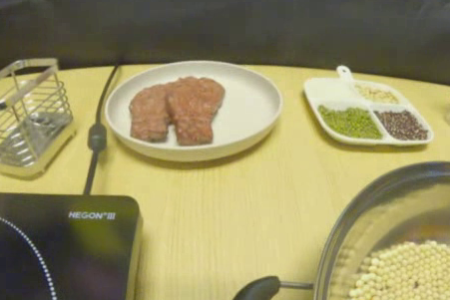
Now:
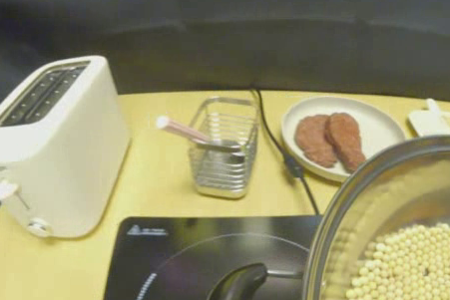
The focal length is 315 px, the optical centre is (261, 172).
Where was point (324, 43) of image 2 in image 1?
[193, 2]
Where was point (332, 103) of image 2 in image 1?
[197, 68]
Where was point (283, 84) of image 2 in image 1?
[155, 55]
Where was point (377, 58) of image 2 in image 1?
[265, 17]
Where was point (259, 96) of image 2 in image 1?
[121, 69]
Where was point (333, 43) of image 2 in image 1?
[204, 1]
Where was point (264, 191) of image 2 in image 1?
[64, 169]
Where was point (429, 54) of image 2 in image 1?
[338, 11]
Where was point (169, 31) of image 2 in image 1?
[32, 5]
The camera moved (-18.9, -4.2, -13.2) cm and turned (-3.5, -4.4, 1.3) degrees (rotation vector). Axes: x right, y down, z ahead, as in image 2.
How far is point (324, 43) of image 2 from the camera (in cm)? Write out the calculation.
In image 1: (193, 2)
Lens distortion: too large to triangulate
Estimated depth ≈ 51.0 cm
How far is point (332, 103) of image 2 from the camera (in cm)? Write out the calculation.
In image 1: (197, 68)
Lens distortion: too large to triangulate
Estimated depth ≈ 54.1 cm
